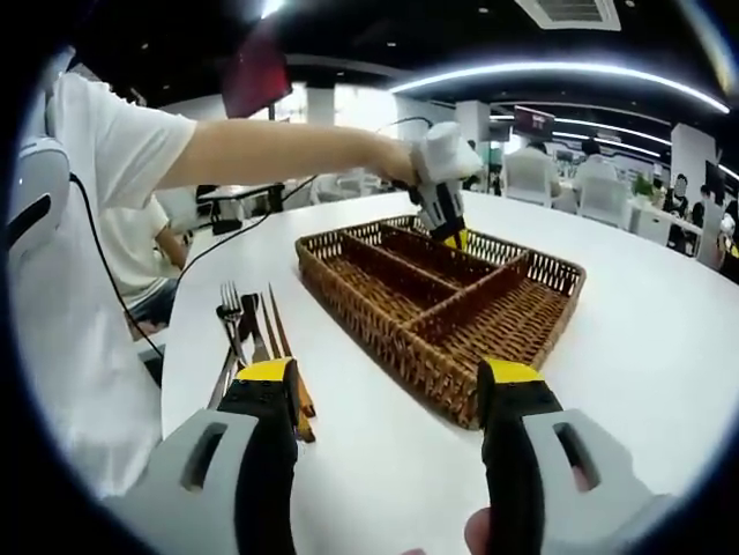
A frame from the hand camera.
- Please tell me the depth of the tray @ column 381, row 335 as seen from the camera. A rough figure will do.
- 20 cm or so.
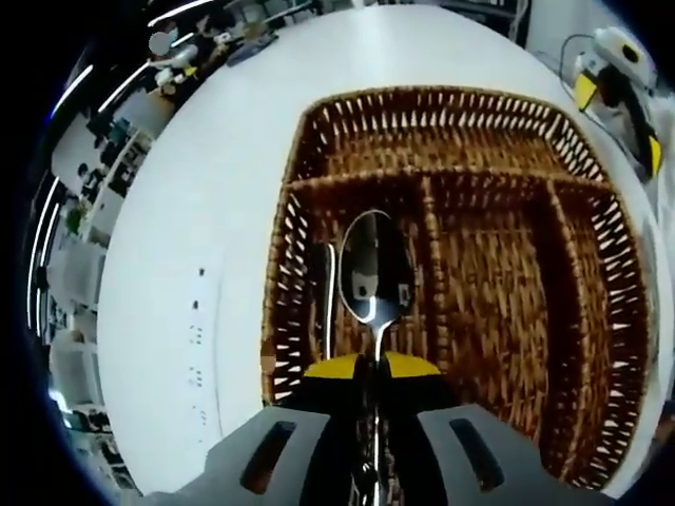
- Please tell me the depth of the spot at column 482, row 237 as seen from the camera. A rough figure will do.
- 13 cm or so.
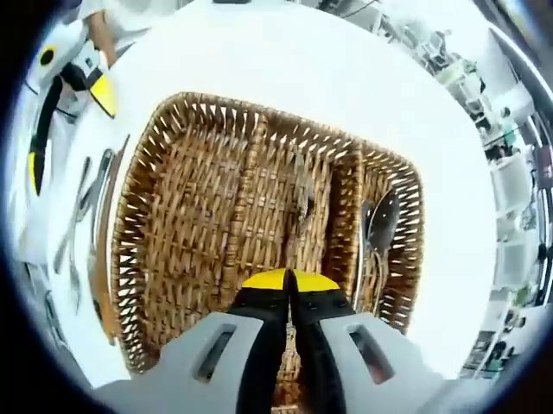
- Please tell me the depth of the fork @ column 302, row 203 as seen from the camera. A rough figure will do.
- 16 cm or so.
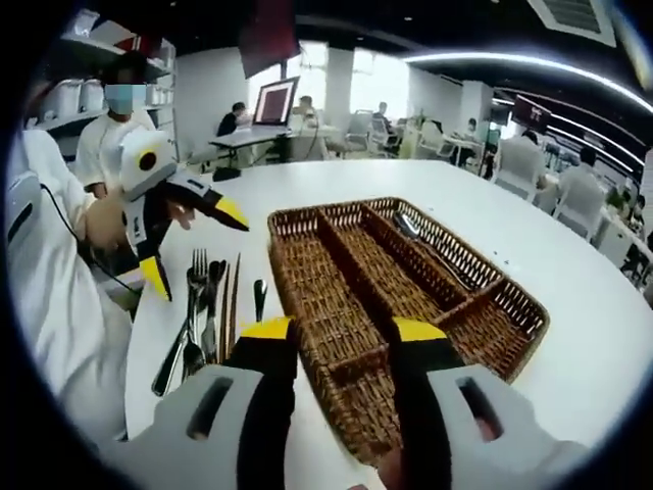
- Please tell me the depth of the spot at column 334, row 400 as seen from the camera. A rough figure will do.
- 11 cm or so.
